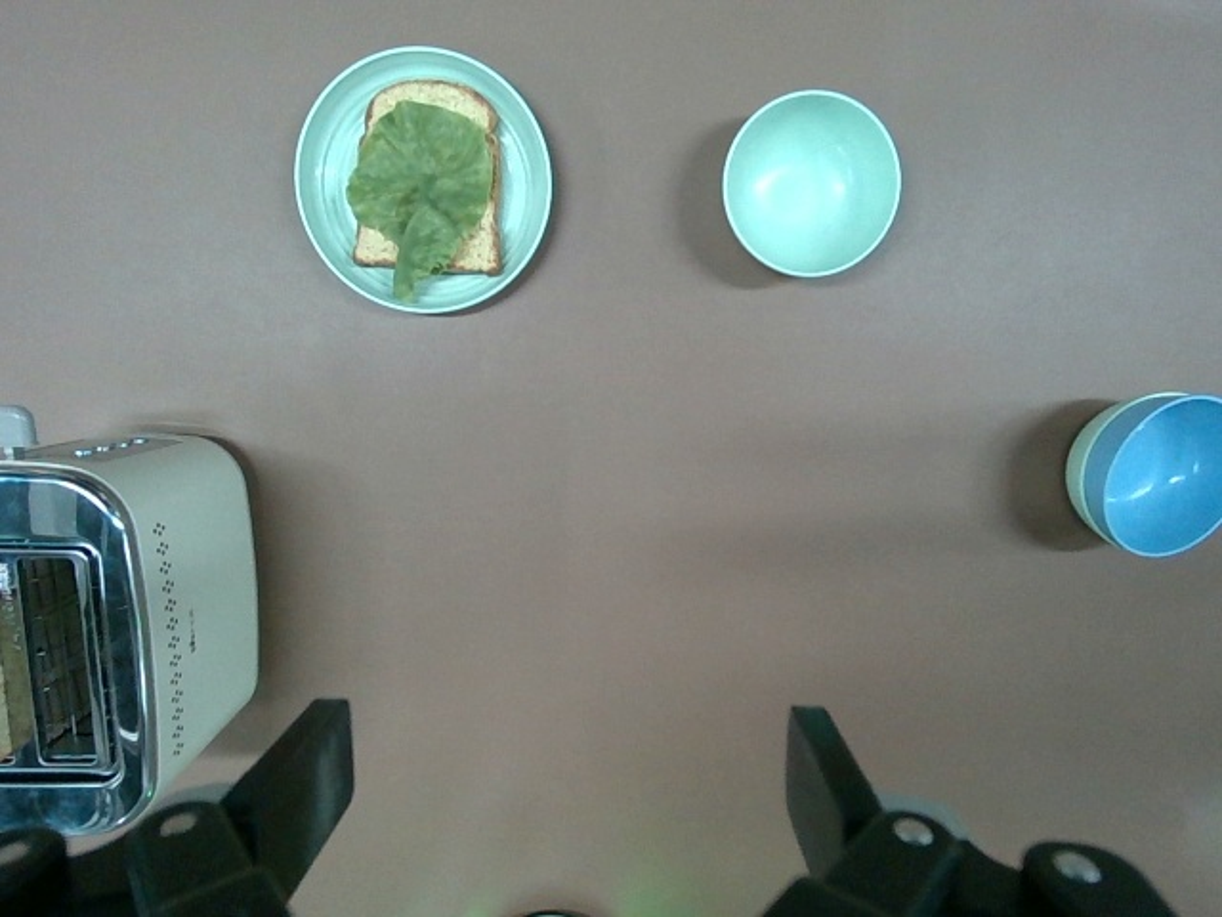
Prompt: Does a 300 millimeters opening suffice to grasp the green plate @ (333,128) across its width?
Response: yes

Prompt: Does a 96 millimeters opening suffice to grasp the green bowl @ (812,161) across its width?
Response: no

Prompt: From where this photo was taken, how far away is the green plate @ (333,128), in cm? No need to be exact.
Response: 57

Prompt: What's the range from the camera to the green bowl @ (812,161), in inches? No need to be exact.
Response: 23

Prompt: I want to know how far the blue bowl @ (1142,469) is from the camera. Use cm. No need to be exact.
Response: 63

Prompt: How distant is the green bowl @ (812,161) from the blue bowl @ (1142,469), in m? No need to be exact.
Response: 0.38

